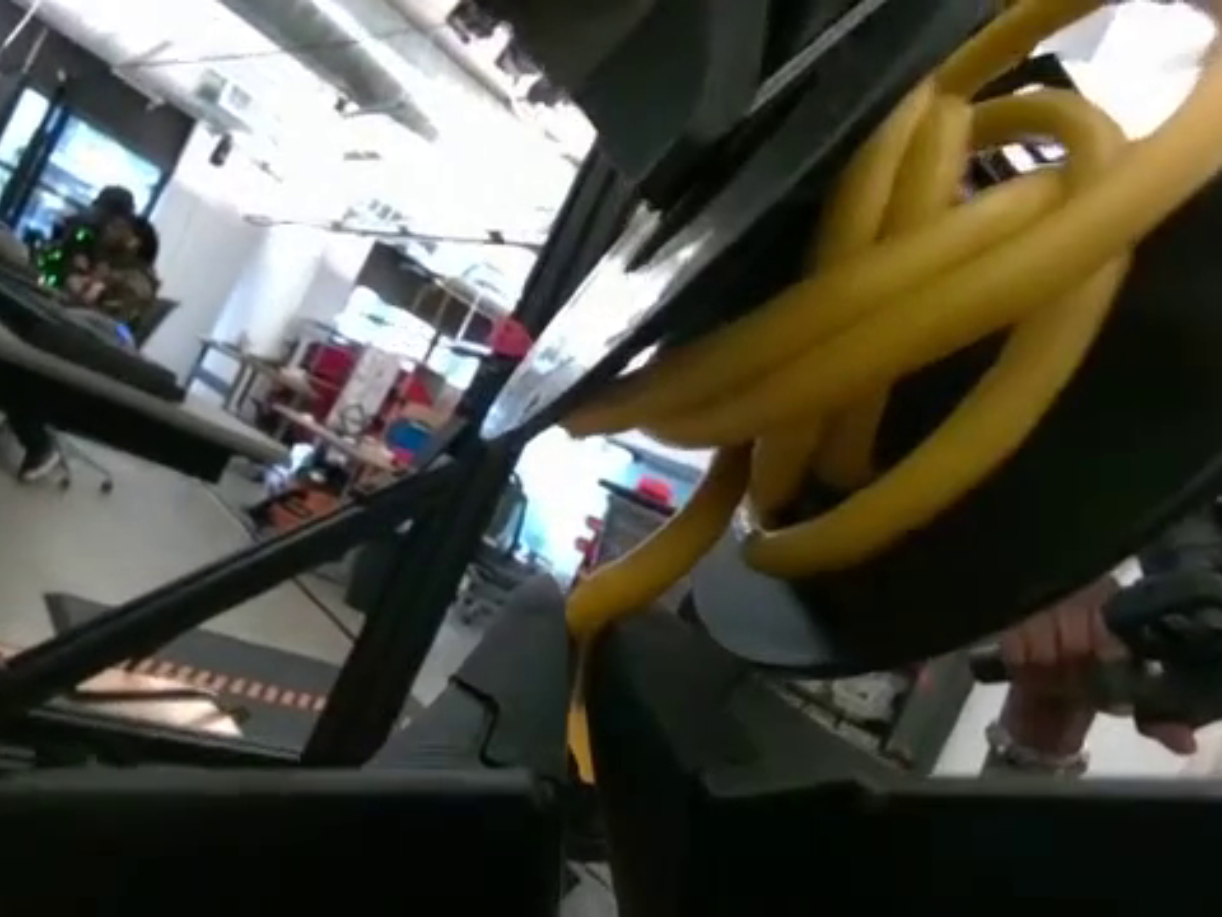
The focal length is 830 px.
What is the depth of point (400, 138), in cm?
459.4
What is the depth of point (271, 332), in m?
4.600
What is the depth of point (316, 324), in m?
4.628
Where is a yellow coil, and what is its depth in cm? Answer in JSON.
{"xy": [945, 268], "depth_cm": 6.7}
